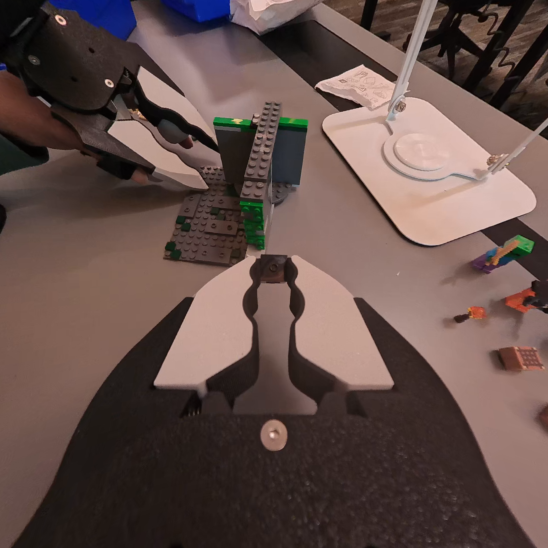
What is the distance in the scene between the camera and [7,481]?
149mm

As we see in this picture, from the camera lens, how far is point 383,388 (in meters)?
0.063

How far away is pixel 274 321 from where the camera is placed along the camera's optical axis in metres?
0.195

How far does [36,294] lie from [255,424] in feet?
0.853

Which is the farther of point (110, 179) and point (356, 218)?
point (110, 179)

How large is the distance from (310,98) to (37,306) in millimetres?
413

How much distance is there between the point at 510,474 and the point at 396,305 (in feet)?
0.409

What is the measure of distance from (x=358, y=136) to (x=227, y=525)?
0.359 m

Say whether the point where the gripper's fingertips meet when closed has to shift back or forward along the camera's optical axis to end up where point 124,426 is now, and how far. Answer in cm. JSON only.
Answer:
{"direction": "back", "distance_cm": 9.0}

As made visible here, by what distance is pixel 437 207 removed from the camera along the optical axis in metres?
0.245

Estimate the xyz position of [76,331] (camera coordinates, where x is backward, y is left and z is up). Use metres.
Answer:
(-0.191, 0.164, -0.048)

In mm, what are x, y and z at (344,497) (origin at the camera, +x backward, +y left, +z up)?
(-41, -13, -40)

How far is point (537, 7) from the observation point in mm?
2203

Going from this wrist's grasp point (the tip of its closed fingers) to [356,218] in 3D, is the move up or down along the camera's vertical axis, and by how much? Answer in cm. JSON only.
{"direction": "up", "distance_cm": 5.0}

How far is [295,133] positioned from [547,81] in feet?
8.706

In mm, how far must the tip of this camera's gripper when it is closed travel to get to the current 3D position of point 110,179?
250

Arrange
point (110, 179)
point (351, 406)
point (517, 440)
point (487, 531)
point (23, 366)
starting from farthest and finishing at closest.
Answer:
point (110, 179) > point (23, 366) > point (517, 440) > point (351, 406) > point (487, 531)

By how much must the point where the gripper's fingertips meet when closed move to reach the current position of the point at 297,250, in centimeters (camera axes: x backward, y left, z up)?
(-8.2, -2.3, 1.5)

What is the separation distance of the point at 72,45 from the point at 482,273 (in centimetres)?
38.7

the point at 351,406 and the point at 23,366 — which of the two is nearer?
the point at 351,406

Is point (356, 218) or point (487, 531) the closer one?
point (487, 531)

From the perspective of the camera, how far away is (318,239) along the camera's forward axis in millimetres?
231

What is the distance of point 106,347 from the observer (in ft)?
0.609

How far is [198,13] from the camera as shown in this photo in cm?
41.0

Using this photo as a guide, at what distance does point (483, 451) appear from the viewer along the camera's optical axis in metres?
0.156

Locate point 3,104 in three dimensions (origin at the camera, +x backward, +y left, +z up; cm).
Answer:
(-17.8, 21.0, 13.2)

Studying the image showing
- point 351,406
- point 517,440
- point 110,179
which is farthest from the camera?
point 110,179
